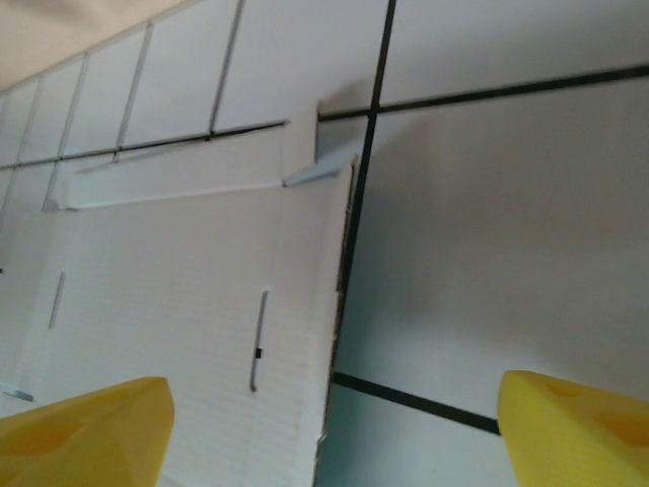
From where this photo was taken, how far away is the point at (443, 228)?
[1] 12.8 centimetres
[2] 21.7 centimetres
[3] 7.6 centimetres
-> [1]
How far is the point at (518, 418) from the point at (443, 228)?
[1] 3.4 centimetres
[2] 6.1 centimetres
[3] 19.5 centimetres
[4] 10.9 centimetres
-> [2]
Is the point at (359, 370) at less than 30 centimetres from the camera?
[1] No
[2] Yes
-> [2]
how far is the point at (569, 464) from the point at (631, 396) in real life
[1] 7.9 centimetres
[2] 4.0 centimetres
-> [2]
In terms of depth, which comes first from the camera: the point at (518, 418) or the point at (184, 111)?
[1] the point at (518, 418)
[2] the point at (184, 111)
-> [1]
